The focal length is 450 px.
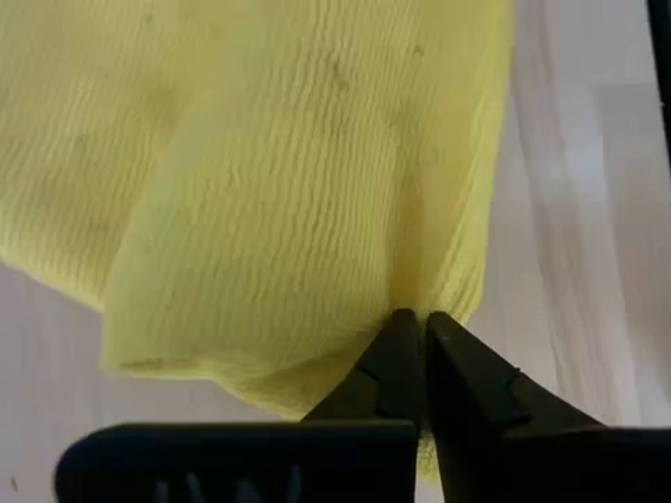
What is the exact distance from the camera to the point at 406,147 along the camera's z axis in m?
0.111

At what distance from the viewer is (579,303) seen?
19.8 centimetres

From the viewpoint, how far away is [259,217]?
97mm

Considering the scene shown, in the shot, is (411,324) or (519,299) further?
(519,299)

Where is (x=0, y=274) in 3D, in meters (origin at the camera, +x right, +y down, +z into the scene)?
(-0.100, 0.007, 0.147)

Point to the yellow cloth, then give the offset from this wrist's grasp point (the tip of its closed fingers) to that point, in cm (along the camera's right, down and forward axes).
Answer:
(309,196), offset (-2.7, -3.2, -0.8)

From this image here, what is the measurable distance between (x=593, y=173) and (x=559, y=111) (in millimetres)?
34

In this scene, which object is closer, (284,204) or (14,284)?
(284,204)

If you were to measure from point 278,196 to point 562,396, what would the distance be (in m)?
0.170

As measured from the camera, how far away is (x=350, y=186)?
0.105 meters

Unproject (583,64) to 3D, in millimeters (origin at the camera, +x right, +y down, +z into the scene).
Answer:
(116, -88, 201)

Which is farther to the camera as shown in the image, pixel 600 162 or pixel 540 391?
pixel 600 162

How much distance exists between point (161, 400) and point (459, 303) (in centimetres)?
10.6

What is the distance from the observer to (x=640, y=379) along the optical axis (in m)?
0.207

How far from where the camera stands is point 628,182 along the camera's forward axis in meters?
0.207

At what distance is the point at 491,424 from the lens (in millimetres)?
59

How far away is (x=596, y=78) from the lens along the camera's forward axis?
0.203 meters

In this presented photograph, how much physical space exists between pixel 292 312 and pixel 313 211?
22 millimetres
